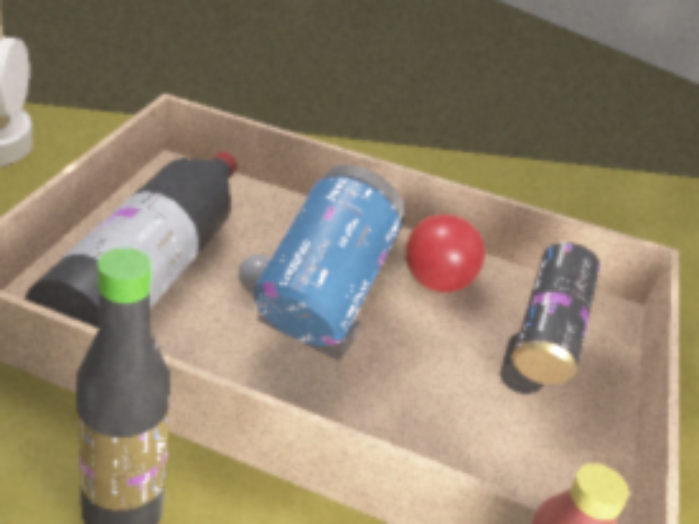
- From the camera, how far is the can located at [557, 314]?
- about 28.1 in
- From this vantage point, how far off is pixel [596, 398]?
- about 30.7 in
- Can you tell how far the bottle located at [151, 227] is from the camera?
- about 28.7 in
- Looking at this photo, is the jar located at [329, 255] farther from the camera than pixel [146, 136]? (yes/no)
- no
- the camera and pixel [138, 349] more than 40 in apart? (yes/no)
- no
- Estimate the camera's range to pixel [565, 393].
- about 30.6 in
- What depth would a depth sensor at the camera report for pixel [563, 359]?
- about 27.3 in
